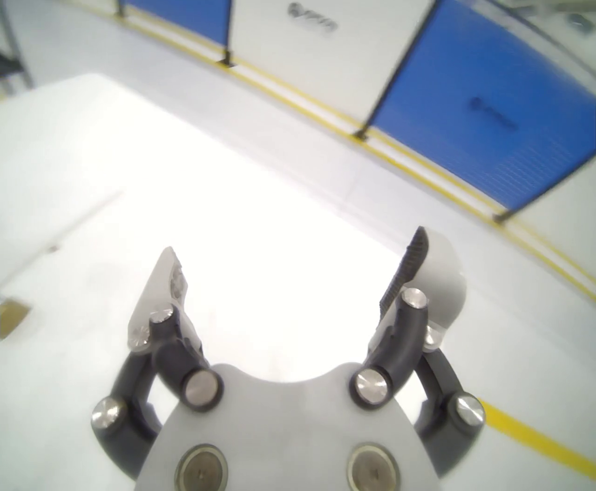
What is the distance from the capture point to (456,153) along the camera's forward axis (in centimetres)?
173.4

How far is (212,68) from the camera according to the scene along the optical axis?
1.922 meters

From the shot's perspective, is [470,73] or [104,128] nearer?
[104,128]

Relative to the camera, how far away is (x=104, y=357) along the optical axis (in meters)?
0.245

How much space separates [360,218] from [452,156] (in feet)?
3.514

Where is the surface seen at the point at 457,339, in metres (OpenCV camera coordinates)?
(0.838, 0.533, 1.127)

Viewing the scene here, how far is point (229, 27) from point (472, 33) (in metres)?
1.866

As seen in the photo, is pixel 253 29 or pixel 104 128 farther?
pixel 253 29

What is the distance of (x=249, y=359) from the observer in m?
0.288

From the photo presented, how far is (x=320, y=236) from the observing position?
1.404 feet

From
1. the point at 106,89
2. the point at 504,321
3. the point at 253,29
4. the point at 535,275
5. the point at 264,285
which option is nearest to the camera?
the point at 264,285

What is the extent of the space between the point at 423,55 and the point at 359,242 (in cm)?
174.8

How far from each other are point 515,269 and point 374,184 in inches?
47.35

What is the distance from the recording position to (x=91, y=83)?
487 millimetres

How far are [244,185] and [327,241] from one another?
0.197 m

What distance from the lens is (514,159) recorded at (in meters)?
1.570

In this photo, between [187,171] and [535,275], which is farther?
[535,275]

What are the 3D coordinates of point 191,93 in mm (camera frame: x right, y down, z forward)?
(-803, -1092, 1663)

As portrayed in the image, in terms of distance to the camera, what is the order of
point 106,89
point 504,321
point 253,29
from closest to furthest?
point 106,89 < point 504,321 < point 253,29

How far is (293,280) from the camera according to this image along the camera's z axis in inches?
14.33

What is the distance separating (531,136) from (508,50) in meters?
0.592

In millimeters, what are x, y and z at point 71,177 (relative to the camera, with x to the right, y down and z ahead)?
(-376, -98, 350)

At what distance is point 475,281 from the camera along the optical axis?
4.540 feet
